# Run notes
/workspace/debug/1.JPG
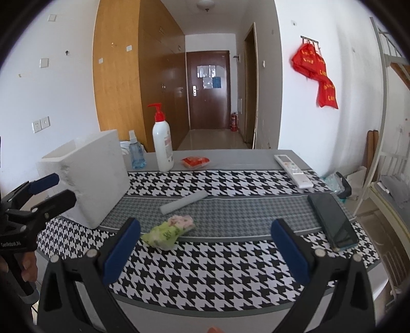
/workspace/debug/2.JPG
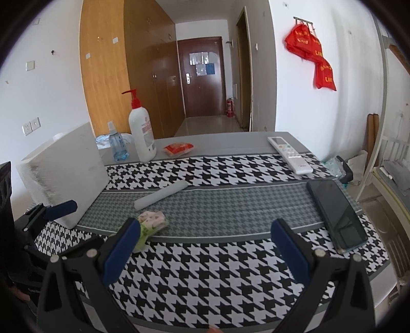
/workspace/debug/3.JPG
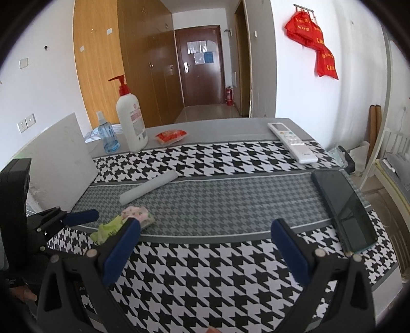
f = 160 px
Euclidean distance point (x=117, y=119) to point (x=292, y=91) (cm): 163
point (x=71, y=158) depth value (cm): 23
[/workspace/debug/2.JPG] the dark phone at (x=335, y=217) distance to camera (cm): 18
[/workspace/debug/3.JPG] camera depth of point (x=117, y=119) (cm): 132
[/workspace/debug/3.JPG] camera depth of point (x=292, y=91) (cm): 101
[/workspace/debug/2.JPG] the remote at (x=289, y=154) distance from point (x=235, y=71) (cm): 307
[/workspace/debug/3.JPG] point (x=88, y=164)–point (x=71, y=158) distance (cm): 5
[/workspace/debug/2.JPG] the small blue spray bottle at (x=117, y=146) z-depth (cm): 41
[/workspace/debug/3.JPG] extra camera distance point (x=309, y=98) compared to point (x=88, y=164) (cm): 74
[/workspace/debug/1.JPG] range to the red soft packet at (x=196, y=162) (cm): 45
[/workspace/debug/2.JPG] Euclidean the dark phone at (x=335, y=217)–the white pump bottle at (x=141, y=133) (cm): 45
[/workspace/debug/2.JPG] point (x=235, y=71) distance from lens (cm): 262
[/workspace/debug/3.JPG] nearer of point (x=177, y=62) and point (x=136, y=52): point (x=136, y=52)
